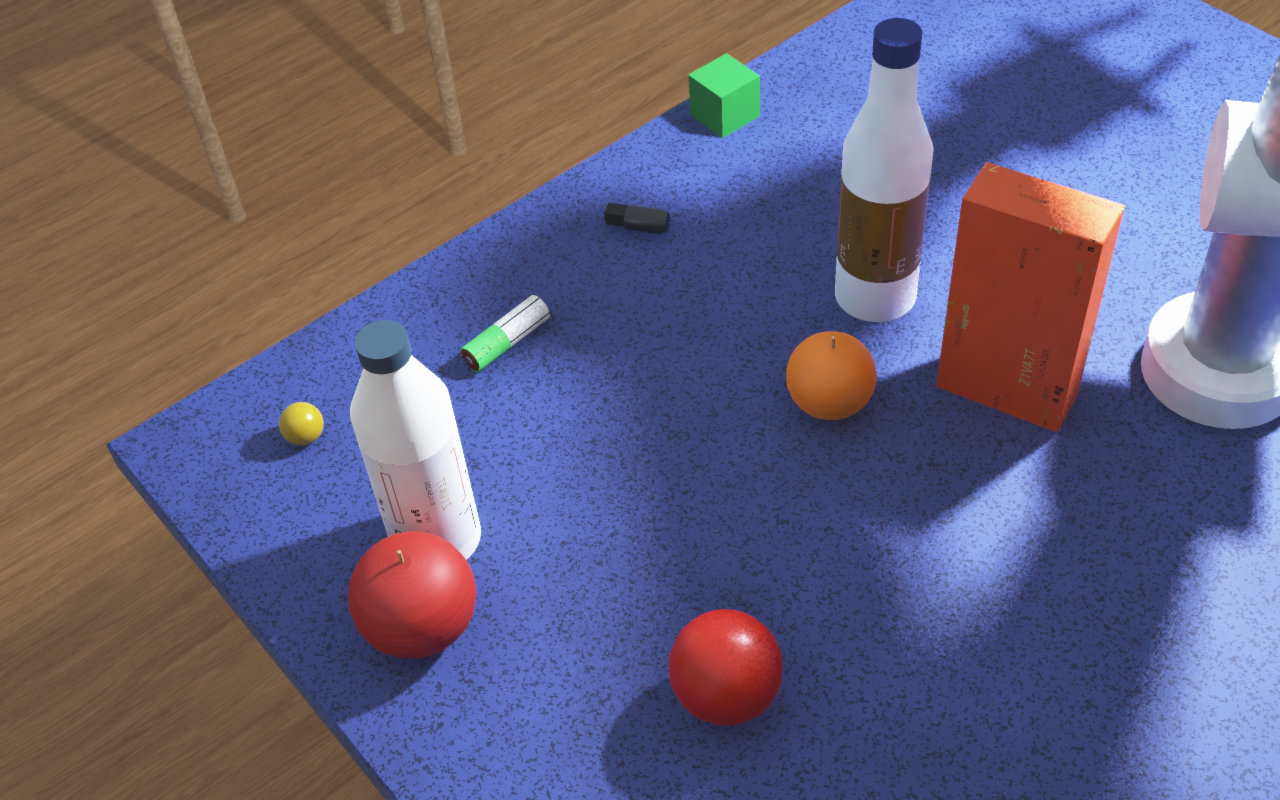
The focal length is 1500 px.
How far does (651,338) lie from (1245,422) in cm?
41.0

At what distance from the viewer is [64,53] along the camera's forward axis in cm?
277.8

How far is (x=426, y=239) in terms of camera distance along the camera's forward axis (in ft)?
7.85

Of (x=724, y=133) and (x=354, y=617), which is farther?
(x=724, y=133)

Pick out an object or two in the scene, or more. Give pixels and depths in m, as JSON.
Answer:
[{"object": "battery", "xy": [505, 333], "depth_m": 1.080}]

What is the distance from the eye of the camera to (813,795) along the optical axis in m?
0.85

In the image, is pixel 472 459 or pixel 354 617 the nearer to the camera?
pixel 354 617

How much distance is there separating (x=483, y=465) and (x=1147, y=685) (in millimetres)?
448

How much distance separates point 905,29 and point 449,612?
1.495 ft

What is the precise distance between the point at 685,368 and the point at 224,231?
1553 millimetres

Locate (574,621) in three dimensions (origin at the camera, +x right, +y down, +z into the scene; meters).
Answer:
(-0.041, 0.139, 0.940)

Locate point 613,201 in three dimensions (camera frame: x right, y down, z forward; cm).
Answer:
(-2.1, -15.8, 119.2)

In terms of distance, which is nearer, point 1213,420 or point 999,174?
point 999,174

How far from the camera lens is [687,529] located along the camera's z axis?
3.219 ft

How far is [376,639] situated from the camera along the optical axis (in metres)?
0.89

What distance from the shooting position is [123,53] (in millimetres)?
2767

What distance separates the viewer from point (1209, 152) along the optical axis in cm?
93.4

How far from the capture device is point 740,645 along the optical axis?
2.778ft
